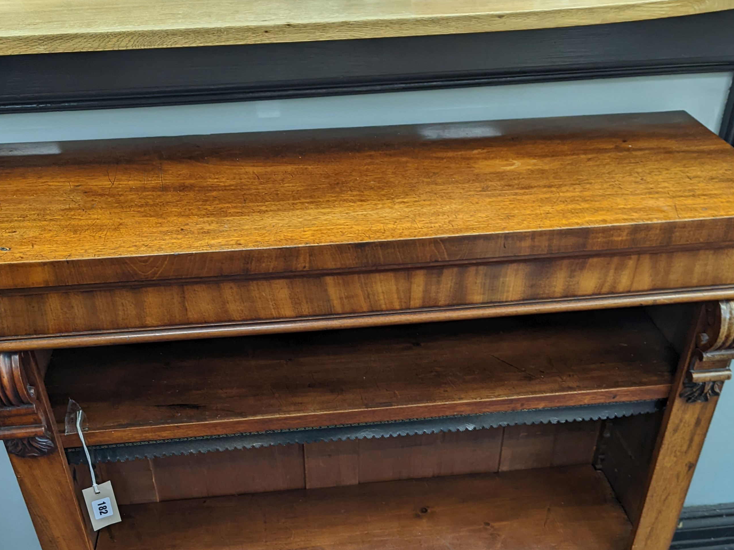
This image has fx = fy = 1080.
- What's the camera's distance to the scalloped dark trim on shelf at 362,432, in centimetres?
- 143.7 cm.
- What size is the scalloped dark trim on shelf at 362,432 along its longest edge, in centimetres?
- 78.4 cm.
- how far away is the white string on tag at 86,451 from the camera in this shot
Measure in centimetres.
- 137.1 cm.
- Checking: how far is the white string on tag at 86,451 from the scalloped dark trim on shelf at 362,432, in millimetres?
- 358 mm.
